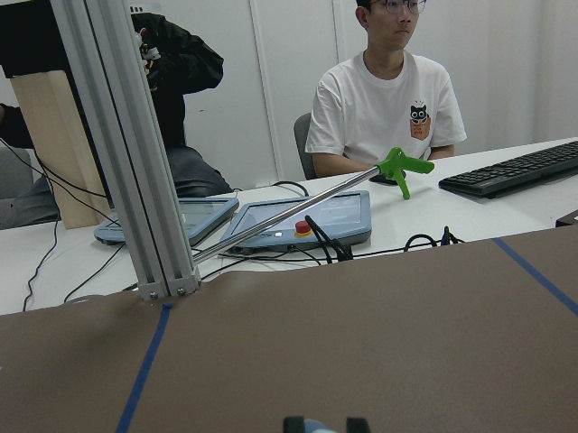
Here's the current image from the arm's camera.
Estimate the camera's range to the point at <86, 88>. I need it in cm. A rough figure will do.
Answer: Around 41 cm
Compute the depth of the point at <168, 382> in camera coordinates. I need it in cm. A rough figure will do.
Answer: Around 37 cm
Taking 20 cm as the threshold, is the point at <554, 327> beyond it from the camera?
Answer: Yes
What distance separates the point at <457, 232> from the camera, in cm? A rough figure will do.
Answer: Around 77 cm
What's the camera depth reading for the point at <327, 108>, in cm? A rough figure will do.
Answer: Around 133 cm
